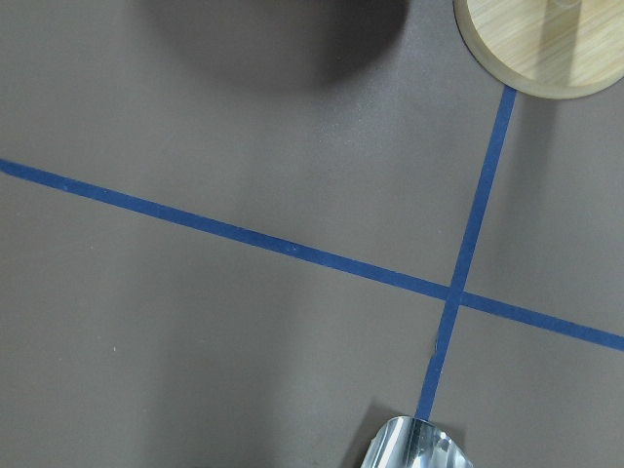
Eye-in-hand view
From the viewpoint of this photo, the spot at [601, 100] is 33.2 cm away.
From the viewpoint of this photo, the spot at [312, 124] is 32.7 cm away.
From the viewpoint of this photo, the spot at [374, 343] is 31.8 cm away.
From the viewpoint of this photo, the spot at [206, 383] is 31.5 cm away.
From the viewpoint of this photo, the spot at [177, 406] is 31.3 cm away.
From the viewpoint of this photo, the spot at [209, 337] is 31.6 cm away.
